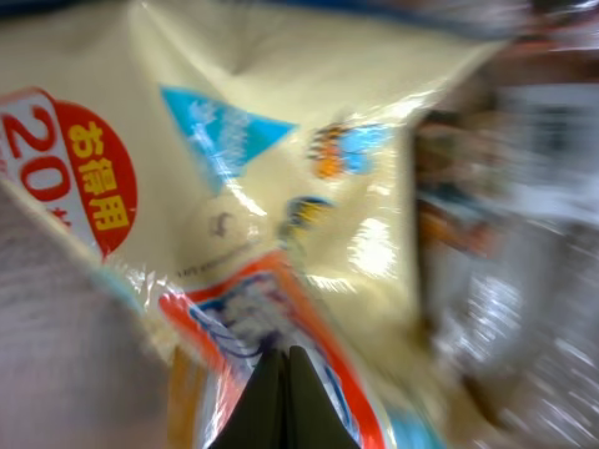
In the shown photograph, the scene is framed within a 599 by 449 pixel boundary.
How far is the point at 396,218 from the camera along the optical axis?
13.1 cm

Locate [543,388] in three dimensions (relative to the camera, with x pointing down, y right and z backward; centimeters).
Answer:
(6.1, 9.1, -15.2)

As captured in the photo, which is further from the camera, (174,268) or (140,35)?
(174,268)

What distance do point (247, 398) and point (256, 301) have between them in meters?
0.063

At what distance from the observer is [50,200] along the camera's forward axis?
12.4 cm

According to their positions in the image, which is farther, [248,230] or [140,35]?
[248,230]

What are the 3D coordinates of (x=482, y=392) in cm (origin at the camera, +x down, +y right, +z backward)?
(6.6, 7.1, -15.9)

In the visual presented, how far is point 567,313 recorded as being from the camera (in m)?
0.136

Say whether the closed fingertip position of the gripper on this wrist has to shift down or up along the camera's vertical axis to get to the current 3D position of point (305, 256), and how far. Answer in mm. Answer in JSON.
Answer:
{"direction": "up", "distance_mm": 23}

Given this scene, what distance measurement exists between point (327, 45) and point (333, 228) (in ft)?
0.181

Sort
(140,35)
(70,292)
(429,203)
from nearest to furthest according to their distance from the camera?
(140,35) < (429,203) < (70,292)

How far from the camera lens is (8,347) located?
161mm

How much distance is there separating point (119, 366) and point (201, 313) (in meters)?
0.065

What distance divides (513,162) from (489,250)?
29 mm

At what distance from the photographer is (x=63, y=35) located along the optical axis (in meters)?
0.107

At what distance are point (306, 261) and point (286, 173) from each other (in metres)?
0.031

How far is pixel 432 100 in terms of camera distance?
119 millimetres

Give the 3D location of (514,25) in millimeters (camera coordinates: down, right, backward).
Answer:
(-55, 59, -112)

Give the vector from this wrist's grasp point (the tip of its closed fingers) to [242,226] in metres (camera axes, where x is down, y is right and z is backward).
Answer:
(-0.033, -0.015, -0.035)

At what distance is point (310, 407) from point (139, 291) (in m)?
0.090

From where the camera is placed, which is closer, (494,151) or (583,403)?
(494,151)

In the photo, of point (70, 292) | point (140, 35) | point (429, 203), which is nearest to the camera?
point (140, 35)

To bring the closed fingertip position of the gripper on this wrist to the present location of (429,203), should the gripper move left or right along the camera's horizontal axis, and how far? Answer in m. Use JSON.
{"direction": "right", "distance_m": 0.045}

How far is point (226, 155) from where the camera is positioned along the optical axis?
0.122 m

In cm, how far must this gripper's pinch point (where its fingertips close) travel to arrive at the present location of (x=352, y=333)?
5.1

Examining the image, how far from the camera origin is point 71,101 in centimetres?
11.2

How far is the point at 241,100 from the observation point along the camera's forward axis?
4.52 inches
